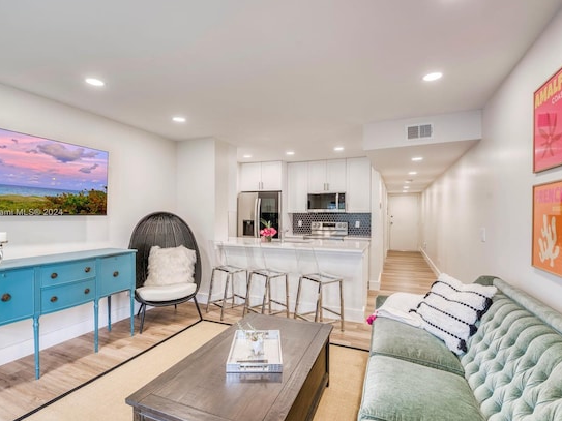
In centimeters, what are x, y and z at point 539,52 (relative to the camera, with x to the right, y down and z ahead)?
(162, -100, 204)

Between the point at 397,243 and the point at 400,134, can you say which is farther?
the point at 397,243

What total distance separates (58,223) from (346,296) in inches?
133

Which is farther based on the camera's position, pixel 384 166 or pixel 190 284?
pixel 384 166

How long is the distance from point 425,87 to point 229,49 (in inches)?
69.7

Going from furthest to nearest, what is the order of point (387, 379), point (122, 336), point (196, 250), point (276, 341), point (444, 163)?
1. point (444, 163)
2. point (196, 250)
3. point (122, 336)
4. point (276, 341)
5. point (387, 379)

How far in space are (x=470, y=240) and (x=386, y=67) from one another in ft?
8.01

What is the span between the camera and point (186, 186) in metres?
4.57

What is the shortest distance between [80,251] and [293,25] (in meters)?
3.00

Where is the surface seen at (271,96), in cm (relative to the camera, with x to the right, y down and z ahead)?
(-10, -108, 291)

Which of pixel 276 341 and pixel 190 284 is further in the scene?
pixel 190 284

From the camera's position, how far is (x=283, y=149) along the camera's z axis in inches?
206

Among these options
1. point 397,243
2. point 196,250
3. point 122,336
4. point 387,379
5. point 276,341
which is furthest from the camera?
point 397,243

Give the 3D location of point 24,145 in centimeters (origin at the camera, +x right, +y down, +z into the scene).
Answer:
(-232, -59, 260)

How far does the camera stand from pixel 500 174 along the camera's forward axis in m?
2.72

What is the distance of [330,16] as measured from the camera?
176cm

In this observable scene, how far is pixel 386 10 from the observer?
173 centimetres

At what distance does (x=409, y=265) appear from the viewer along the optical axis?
26.9 feet

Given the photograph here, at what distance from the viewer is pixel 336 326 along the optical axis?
368cm

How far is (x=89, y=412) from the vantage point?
1938mm

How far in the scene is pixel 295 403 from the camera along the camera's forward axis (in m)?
1.53

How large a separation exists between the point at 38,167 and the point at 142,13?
1.96m

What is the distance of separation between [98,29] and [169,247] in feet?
8.96
